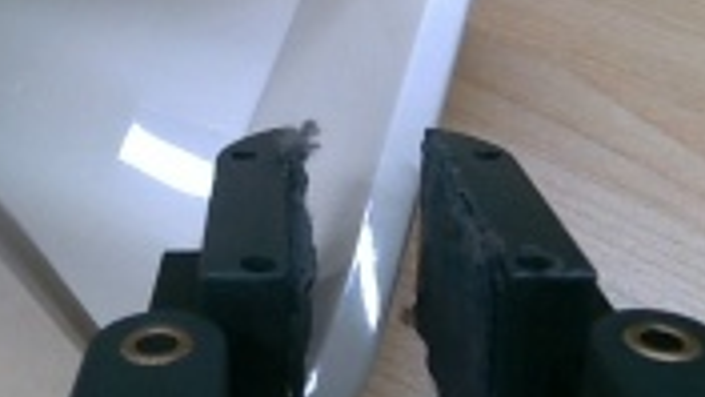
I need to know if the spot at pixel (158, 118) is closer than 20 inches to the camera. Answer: Yes.
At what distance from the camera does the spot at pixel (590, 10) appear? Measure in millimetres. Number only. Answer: 195
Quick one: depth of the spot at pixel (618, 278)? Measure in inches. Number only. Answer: 6.4
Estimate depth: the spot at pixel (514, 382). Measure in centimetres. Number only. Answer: 7.5
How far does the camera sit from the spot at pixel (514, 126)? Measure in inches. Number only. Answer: 7.1
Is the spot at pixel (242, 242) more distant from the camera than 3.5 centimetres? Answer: Yes.
